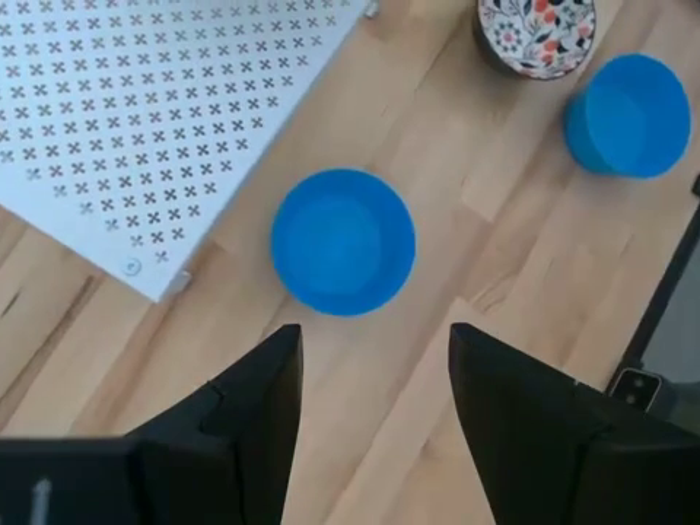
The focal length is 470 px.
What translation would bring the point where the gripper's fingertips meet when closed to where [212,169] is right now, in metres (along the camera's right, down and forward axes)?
(-0.088, -0.074, 0.164)

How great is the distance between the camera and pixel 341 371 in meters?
0.43

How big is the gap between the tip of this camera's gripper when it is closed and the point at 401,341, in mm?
340

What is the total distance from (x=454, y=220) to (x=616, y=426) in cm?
40.8

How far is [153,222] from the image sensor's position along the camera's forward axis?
26.5 centimetres

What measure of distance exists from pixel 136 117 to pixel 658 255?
1.730 feet

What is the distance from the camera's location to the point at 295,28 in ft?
0.94

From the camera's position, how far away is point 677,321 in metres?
0.52

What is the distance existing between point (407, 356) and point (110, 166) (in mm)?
299

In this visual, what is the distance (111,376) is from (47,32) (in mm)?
256

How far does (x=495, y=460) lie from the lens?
0.08 m

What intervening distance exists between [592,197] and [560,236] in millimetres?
58

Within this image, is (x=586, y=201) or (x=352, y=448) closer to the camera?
(x=352, y=448)

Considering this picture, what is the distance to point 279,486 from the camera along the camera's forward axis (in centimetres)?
8.2

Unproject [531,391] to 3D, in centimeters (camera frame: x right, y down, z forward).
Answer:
(2.8, 2.0, 7.3)

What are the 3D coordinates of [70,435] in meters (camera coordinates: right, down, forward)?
(-0.227, 0.140, 0.372)

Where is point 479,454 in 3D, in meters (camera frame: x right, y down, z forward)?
(0.025, 0.037, 0.091)

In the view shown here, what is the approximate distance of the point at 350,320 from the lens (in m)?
0.43

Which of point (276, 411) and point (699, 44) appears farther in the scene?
point (699, 44)

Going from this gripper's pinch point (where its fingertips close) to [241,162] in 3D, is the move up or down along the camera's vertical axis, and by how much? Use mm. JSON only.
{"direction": "up", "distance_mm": 79}

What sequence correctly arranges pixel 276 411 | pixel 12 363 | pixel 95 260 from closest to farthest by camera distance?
pixel 276 411 → pixel 95 260 → pixel 12 363

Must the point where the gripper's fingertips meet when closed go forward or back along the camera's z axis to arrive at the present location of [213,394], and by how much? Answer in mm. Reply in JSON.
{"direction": "back", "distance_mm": 40}

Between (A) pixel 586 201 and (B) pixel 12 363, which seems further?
(A) pixel 586 201

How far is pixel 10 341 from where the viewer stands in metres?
0.36

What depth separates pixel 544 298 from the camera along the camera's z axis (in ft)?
1.58

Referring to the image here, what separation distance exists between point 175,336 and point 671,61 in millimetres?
597

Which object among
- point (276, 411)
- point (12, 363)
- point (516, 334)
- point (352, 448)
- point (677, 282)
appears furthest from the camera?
point (677, 282)
